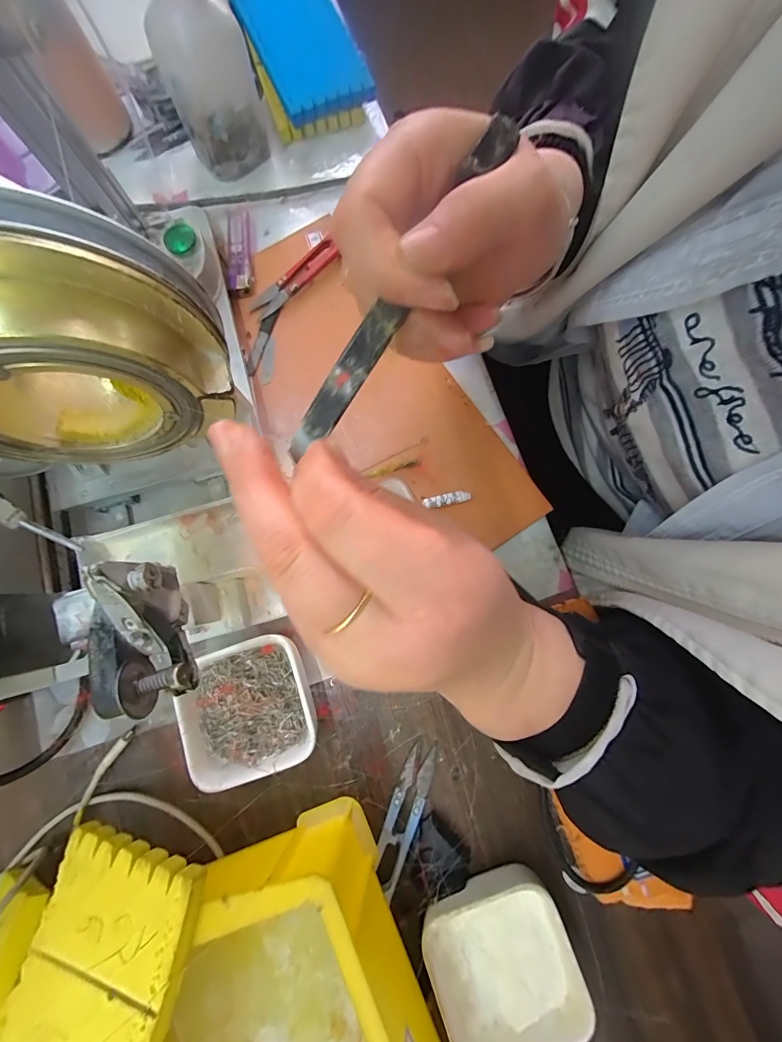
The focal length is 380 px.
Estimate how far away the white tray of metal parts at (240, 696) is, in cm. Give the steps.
Opposite edges: (179, 735), (310, 690)
True span ≈ 9.4 cm
Apparent span = sqrt((310 - 179)^2 + (735 - 690)^2) = 139 px
Depth = focal length * true span / apparent span = 380 * 9.4 / 139 = 25.7 cm
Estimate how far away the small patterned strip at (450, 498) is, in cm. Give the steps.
Opposite edges: (423, 504), (471, 495)
True span ≈ 3.7 cm
Apparent span = sqrt((471 - 423)^2 + (504 - 495)^2) = 49 px
Depth = focal length * true span / apparent span = 380 * 3.7 / 49 = 28.7 cm
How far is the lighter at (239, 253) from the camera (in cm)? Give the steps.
Opposite edges: (238, 210), (239, 297)
True span ≈ 7.4 cm
Apparent span = sqrt((239 - 238)^2 + (297 - 210)^2) = 87 px
Depth = focal length * true span / apparent span = 380 * 7.4 / 87 = 32.3 cm
